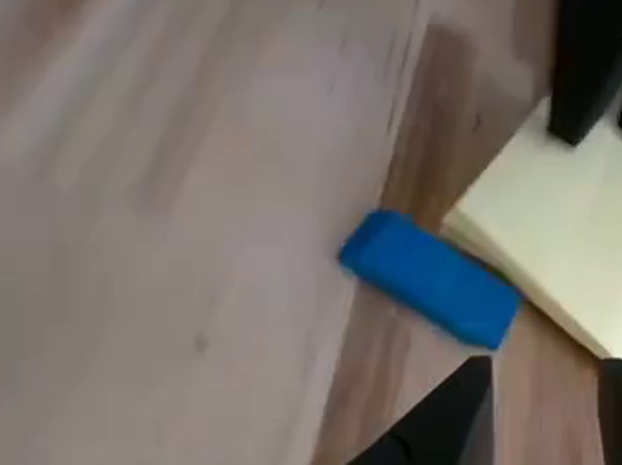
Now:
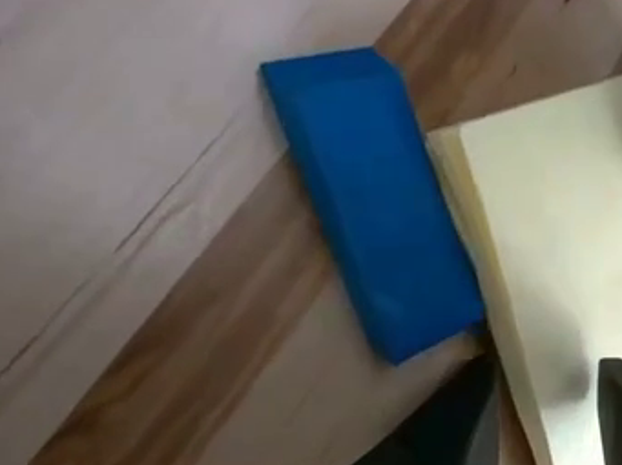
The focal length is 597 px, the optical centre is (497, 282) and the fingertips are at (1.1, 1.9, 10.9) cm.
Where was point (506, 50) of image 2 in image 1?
[454, 165]
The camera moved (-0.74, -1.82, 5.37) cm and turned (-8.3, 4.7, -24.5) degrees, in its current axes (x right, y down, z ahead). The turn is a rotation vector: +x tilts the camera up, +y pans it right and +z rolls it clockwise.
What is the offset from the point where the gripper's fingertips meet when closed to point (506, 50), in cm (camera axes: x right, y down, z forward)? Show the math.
Same point in image 1: (454, 165)
Lens distortion: small
Corrected for the turn = (454, 165) rotated by (8.3, -4.7, 24.5) degrees = (477, 55)
Disparity in x = 477 − 506 = -29 px
Pixels from centre = 477 − 497 = -20 px
Depth = (focal length × move right − pixels from centre × move ahead) / disparity = (597 × (-0.74) − (-20) × 5.37) / (-29) = (-441.78 − (-107.4)) / (-29) = -334.38 / (-29) = 11.5 cm
Right of the camera = (x − centre x) × depth / focal length = (506 − 497) × 11.5 / 597 = 0.2 cm
Down from the camera = (y − centre y) × depth / focal length = (50 − 282) × 11.5 / 597 = -4.5 cm
From the fingertips = (right, down, depth) − fingertips = (0.2, -4.5, 11.5) − (1.1, 1.9, 10.9) = (-0.9, -6.4, 0.6) cm
Would closing now pinch that exact spot? no
